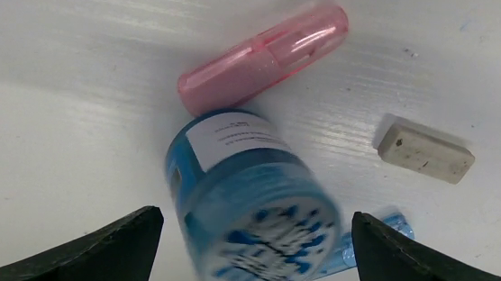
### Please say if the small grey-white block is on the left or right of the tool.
Should be right.

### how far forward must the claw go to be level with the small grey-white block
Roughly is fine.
The small grey-white block is 6 centimetres ahead.

